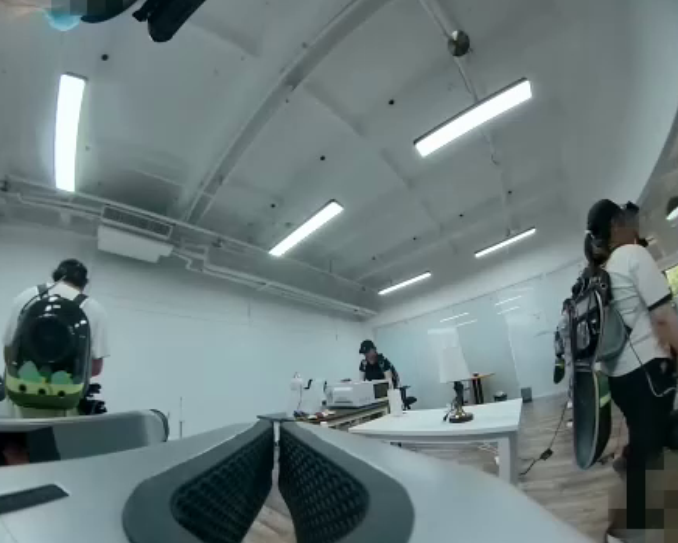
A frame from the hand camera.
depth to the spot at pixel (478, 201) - 4.442 m
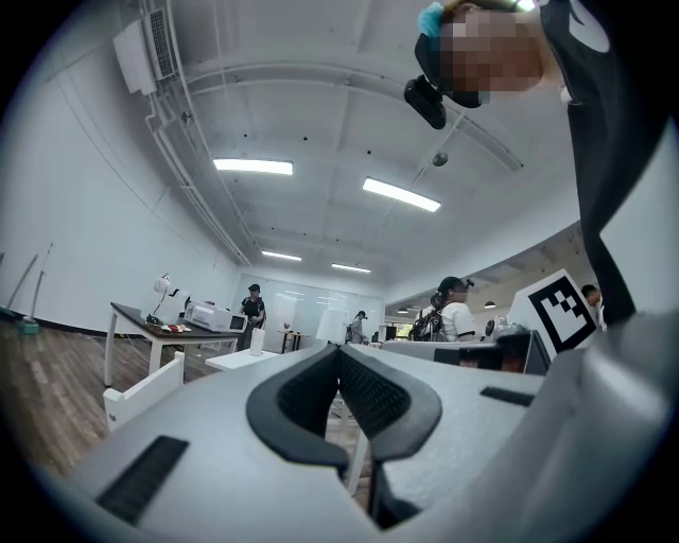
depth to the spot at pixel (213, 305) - 1.452 m
